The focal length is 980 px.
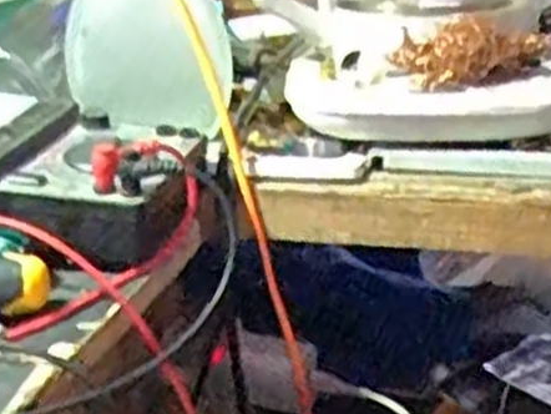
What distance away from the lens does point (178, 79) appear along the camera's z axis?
56.9 cm

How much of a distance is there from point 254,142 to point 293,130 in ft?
0.108

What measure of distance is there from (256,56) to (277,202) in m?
0.166

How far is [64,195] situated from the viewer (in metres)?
0.451

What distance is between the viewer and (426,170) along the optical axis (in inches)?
20.63

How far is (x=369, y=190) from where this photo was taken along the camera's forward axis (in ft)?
1.732

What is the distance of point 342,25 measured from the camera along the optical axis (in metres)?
0.594

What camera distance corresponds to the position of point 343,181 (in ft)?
1.748

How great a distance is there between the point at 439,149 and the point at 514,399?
36.1 centimetres

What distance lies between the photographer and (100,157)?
444 millimetres

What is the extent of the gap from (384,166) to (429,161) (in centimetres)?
2.4

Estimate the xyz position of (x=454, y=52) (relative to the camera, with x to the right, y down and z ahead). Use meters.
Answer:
(0.097, -0.083, 0.533)

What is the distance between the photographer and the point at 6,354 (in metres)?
0.395

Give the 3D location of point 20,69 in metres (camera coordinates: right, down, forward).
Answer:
(-0.143, -0.077, 0.552)

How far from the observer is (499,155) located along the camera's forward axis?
52.2 cm

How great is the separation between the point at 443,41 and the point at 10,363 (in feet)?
0.945

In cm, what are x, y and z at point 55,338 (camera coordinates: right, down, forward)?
(-9.2, 5.5, 40.9)
